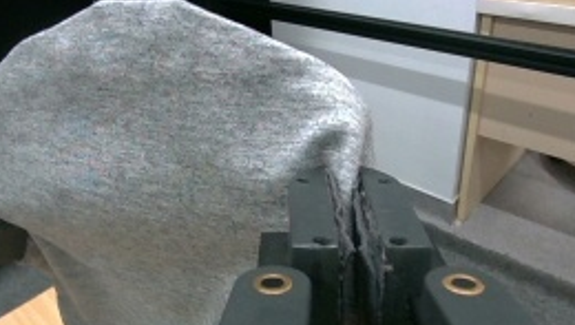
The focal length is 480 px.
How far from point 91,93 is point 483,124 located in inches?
52.85

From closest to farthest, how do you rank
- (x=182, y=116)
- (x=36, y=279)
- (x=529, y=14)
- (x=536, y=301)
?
(x=182, y=116) → (x=529, y=14) → (x=536, y=301) → (x=36, y=279)

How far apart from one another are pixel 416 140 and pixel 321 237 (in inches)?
57.70

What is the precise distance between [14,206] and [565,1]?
1190 millimetres

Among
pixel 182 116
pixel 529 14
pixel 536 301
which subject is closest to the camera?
pixel 182 116

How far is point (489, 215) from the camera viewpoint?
152.0 centimetres

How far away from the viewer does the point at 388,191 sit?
9.8 centimetres

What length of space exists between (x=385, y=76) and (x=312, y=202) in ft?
4.673

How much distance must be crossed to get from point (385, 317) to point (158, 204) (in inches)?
3.59

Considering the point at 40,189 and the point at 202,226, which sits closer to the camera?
the point at 202,226

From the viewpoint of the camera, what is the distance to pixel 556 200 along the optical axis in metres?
1.548

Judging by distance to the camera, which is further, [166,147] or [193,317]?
[193,317]

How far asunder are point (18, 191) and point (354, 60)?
1.416m

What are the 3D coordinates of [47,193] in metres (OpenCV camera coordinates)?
(-0.083, 0.011, 0.168)

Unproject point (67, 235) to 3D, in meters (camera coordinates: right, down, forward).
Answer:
(-0.079, 0.026, 0.173)

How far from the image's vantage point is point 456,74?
1.297m

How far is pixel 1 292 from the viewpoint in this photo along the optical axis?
143.8 centimetres

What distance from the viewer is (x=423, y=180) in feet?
5.057

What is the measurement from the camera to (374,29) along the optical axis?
1.072 m

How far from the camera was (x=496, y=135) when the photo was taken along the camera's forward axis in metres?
1.330

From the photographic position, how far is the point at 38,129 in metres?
0.168

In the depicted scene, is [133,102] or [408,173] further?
[408,173]

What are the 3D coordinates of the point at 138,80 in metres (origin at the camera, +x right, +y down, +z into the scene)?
(-0.044, -0.024, 0.143)
